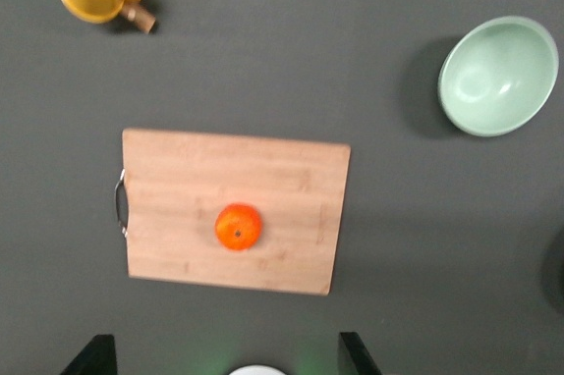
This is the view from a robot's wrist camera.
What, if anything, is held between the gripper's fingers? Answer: Nothing; the gripper is empty.
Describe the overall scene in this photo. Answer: A wooden cutting board with a metal handle lies on a dark grey surface, with a small orange fruit on top of it. A pale green bowl sits at the upper right, and part of a yellow item with a brown handle shows at the upper left. Two dark gripper fingers and the edge of a white round object are visible at the bottom.
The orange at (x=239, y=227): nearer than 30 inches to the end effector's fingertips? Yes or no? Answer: yes
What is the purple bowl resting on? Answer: The bowl is pale green, and it rests on a grey surface.
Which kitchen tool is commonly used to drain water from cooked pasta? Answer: A colander.
